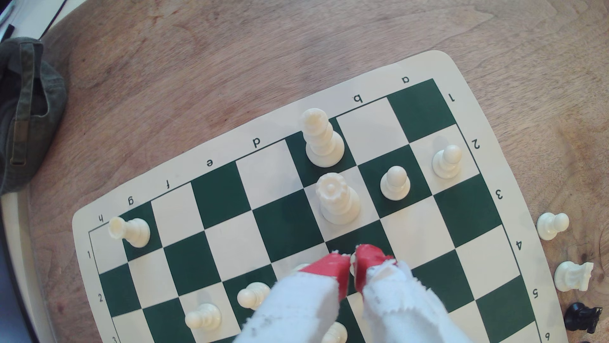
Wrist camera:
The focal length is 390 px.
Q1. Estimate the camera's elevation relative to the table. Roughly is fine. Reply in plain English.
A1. The camera is at 25 cm.

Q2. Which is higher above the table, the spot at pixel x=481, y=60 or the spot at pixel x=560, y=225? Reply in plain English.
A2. It's the spot at pixel x=560, y=225.

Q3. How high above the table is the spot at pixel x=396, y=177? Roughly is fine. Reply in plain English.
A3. Its height is 3 cm.

